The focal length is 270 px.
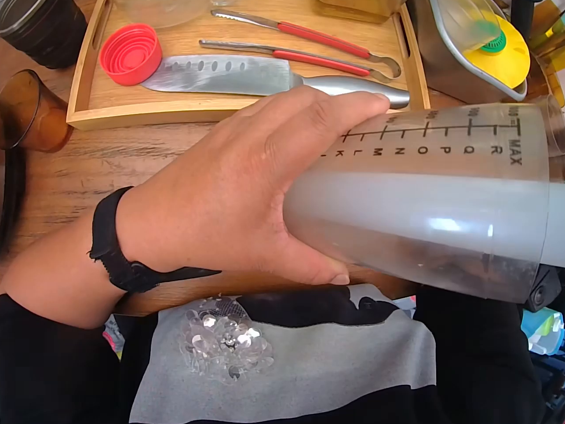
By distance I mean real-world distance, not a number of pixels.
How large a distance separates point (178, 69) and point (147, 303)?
243 millimetres

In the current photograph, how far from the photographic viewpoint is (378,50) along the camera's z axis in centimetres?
26.5

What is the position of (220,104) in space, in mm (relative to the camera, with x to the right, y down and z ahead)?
(-53, -90, 212)

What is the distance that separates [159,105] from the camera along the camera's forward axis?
0.678 ft

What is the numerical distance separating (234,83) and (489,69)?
13.30 inches

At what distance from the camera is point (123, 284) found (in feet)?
0.493

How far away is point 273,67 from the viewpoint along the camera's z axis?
0.785 ft

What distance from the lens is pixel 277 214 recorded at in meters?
0.140

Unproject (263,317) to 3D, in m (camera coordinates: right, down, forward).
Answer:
(-0.015, 0.082, 0.199)

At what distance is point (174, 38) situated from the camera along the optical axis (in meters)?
0.229

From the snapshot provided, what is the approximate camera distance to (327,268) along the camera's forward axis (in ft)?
0.473

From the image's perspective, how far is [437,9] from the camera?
0.193 meters

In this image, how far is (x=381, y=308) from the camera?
0.680ft

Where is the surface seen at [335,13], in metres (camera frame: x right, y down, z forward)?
(0.063, -0.230, 0.249)
